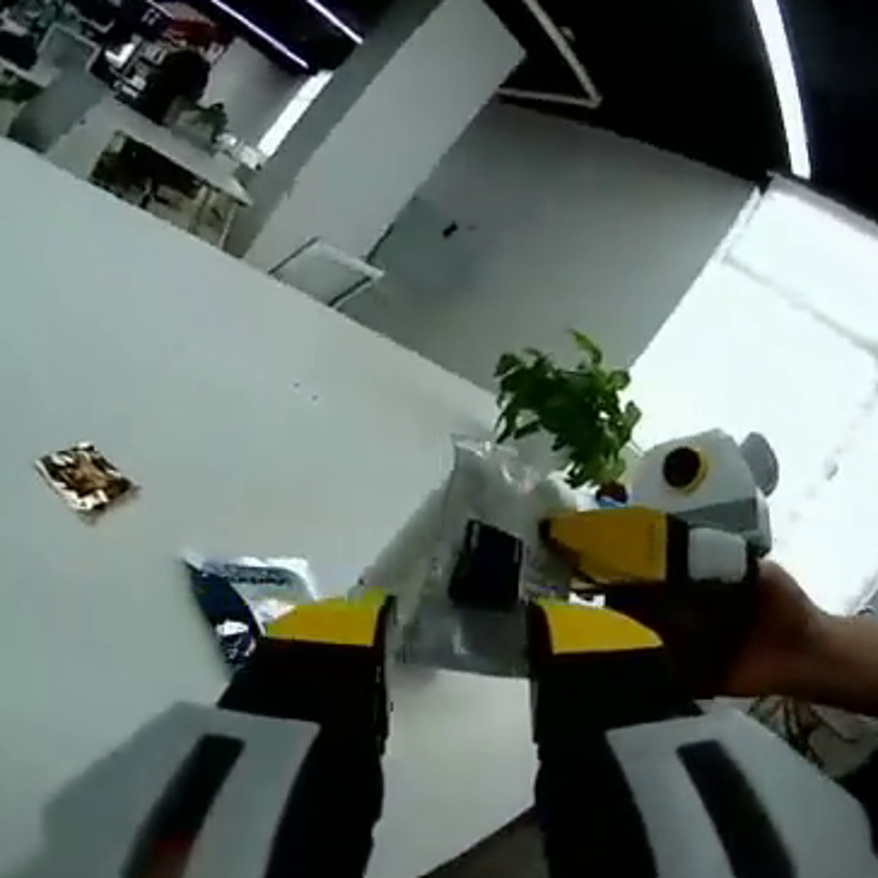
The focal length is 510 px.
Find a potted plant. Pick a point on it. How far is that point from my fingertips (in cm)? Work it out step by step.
Where the fingertips would meet: pixel (441, 569), depth ~ 12.4 cm
Potted plant: pixel (568, 404), depth ~ 108.8 cm
Ahead = object depth - fingertip depth = 108.8 - 12.4 = 96.4 cm
Right of the fingertips ~ 25.6 cm
Down from the fingertips ~ 1.7 cm
Distance = sqrt(ahead**2 + right**2 + down**2) = sqrt(96.4**2 + 25.6**2 + 1.7**2) = 99.8 cm
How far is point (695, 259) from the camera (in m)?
2.624
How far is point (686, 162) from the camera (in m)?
2.826
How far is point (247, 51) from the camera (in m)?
4.797
